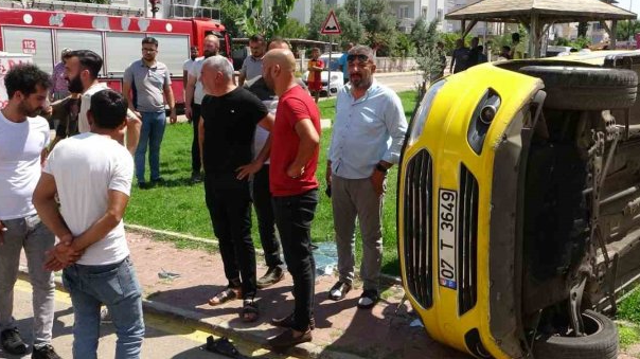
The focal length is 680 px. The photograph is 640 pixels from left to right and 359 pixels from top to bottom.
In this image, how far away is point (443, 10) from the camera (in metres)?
75.4

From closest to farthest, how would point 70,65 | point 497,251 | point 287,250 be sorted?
point 497,251 < point 287,250 < point 70,65

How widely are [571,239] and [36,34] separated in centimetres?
1523

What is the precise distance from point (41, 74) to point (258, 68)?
15.8 ft

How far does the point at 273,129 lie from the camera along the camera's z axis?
15.8 feet

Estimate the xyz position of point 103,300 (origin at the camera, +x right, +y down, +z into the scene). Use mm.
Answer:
(-1149, 640, 3616)

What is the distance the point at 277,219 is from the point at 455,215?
1489 millimetres

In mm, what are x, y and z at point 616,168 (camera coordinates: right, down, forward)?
(1983, -71, 4606)

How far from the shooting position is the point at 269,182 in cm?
510

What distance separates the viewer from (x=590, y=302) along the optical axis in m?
4.54

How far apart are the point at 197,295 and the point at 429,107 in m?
2.75

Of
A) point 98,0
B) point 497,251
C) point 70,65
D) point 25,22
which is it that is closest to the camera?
point 497,251

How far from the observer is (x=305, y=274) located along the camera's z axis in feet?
15.3

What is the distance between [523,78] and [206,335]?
2919 mm

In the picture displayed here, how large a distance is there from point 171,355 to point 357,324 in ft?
4.43

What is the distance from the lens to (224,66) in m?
5.07

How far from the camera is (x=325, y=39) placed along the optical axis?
47.8 meters

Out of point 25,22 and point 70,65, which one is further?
point 25,22

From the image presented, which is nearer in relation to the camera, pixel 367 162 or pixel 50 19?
pixel 367 162

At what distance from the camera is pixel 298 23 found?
45.2m

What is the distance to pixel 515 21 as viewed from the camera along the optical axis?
53.7 feet

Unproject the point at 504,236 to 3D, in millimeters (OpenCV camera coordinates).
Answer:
(991, 306, 3683)

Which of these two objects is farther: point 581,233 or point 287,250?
point 287,250
